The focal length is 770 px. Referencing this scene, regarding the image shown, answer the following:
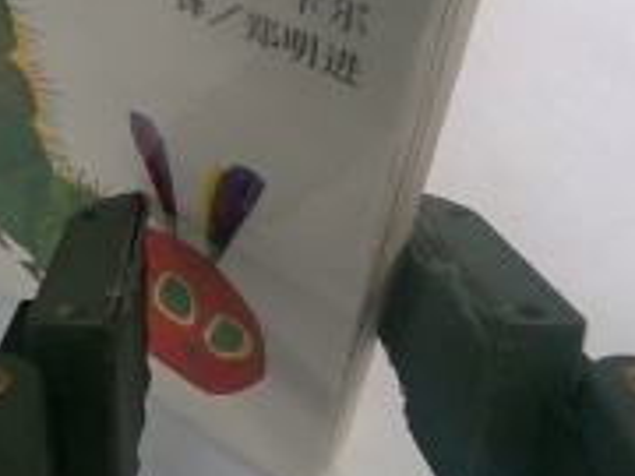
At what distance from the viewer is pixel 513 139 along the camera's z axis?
20.7 cm

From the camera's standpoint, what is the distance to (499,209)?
19.3 centimetres

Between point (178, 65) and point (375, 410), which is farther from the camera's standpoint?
point (375, 410)

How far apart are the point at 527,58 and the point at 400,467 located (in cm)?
12.9

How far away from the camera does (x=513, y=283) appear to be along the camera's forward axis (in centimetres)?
7.9

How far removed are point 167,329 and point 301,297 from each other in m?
0.03

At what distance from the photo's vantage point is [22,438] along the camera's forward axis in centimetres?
5.9

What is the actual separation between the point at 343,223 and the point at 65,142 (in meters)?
0.04

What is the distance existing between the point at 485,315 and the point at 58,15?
0.05 m

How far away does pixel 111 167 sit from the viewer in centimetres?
8.5

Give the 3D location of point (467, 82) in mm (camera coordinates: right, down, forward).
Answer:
(40, -43, 219)

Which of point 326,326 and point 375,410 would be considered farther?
point 375,410

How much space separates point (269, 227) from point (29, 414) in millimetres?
29

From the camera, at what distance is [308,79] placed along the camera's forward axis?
61mm

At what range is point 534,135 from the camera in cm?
20.8

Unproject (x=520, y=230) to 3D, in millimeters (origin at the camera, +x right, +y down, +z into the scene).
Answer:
(47, -2, 189)

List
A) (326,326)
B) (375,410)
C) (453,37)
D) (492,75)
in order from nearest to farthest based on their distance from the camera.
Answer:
(453,37) → (326,326) → (375,410) → (492,75)

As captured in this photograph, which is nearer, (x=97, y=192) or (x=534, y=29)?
(x=97, y=192)

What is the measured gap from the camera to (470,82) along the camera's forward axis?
0.22 metres

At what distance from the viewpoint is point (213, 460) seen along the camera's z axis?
14.7 centimetres

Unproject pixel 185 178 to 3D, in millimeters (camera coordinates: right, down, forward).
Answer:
(-14, -6, 79)

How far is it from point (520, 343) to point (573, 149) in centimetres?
14.5

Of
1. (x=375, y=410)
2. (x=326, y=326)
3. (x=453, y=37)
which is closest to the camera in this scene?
(x=453, y=37)
